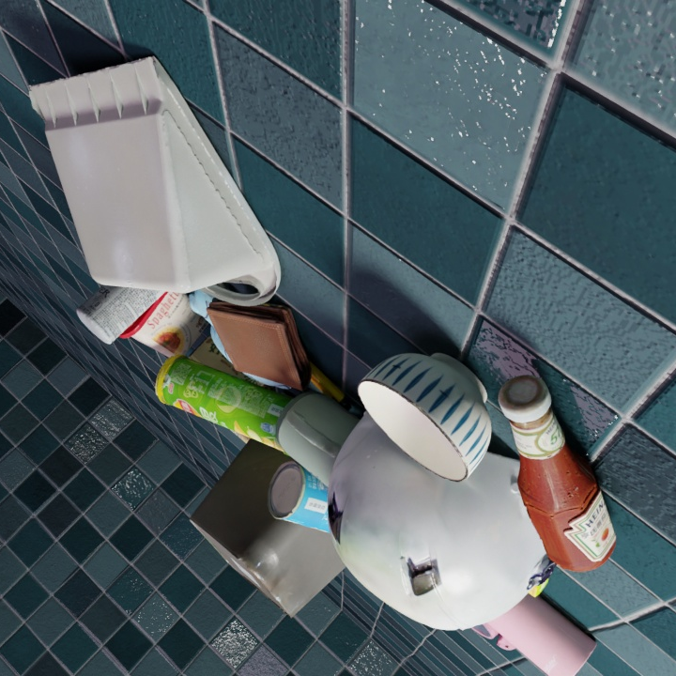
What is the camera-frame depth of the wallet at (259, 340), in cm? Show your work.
Opposite edges: (207, 307), (307, 388)
Physical size parallel to the image plane: about 14.5 cm
Size in the image = sqrt((307 - 207)^2 + (388 - 307)^2) = 129 px
Focal length: about 860 px
Distance from the camera = focal length * physical size / size in the image = 860 * 14.5 / 129 = 96.7 cm
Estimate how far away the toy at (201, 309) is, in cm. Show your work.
Opposite edges: (193, 291), (278, 388)
Physical size parallel to the image plane: about 16.1 cm
Size in the image = sqrt((278 - 193)^2 + (388 - 291)^2) = 129 px
Distance from the camera = focal length * physical size / size in the image = 860 * 16.1 / 129 = 107.3 cm
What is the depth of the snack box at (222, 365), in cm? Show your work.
Opposite edges: (195, 349), (248, 439)
Physical size parallel to the image plane: about 15.8 cm
Size in the image = sqrt((248 - 195)^2 + (439 - 349)^2) = 104 px
Distance from the camera = focal length * physical size / size in the image = 860 * 15.8 / 104 = 130.7 cm
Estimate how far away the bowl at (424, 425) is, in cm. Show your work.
Opposite edges: (379, 363), (483, 458)
Physical size parallel to the image plane: about 11.6 cm
Size in the image = sqrt((483 - 379)^2 + (458 - 363)^2) = 141 px
Distance from the camera = focal length * physical size / size in the image = 860 * 11.6 / 141 = 70.8 cm
